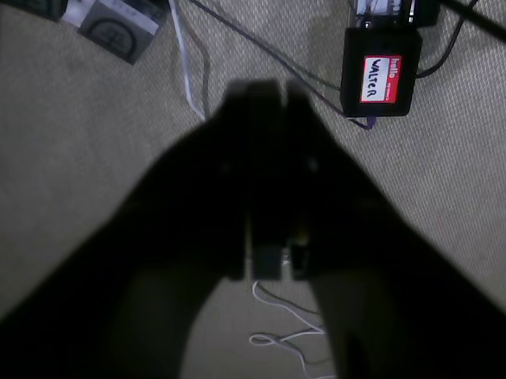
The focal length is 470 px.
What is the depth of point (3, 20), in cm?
65.6
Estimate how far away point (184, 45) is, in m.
0.67
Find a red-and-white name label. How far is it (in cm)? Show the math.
Position in the image: (379, 78)
Edges: (378, 103), (383, 56)
Span in the image = sqrt((383 - 378)^2 + (103 - 56)^2) = 47 px
Actual span ≈ 6.8 cm
Depth = focal length * actual span / span in the image = 470 * 6.8 / 47 = 68.0 cm
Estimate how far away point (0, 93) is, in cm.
72.1
